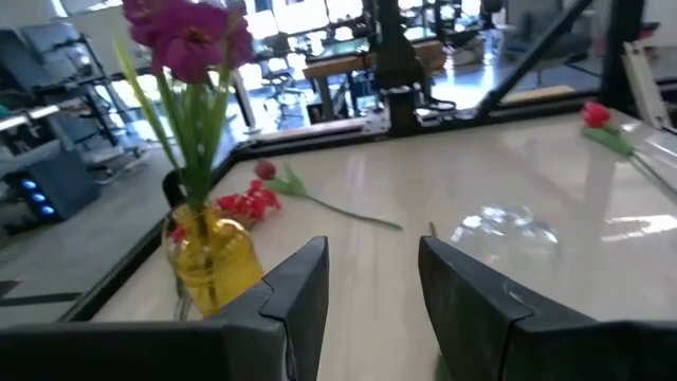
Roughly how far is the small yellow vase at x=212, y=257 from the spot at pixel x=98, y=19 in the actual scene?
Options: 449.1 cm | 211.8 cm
449.1 cm
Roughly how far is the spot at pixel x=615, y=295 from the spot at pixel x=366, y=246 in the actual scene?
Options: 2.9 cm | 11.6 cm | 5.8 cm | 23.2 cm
23.2 cm
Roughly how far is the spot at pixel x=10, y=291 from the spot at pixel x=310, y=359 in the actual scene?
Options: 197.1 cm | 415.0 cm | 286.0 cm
286.0 cm
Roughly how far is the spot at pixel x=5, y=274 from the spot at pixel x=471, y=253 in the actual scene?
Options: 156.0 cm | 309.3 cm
309.3 cm
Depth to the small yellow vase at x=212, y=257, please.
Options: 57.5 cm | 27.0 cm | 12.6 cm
27.0 cm
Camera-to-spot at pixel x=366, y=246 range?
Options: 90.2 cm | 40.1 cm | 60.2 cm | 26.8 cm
40.1 cm
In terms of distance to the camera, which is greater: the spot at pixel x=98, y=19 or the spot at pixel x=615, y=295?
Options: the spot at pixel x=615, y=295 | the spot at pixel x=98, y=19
the spot at pixel x=98, y=19
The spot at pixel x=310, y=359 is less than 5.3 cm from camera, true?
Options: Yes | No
No
